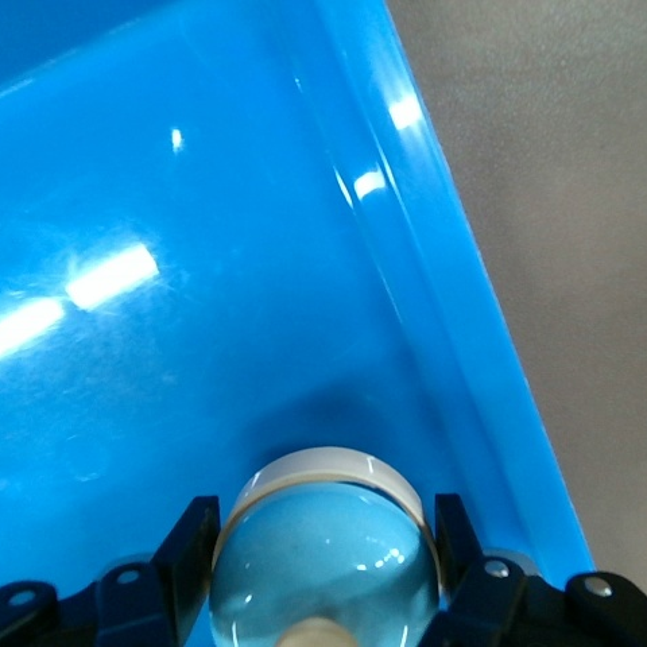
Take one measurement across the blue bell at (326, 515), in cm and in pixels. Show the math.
Actual span ≈ 4.3 cm
Endpoints: (326, 448), (326, 618)
Span in the image = 618 - 448 = 170 px
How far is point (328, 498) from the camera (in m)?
0.123
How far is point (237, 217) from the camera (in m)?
0.151
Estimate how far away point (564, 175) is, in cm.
15.1
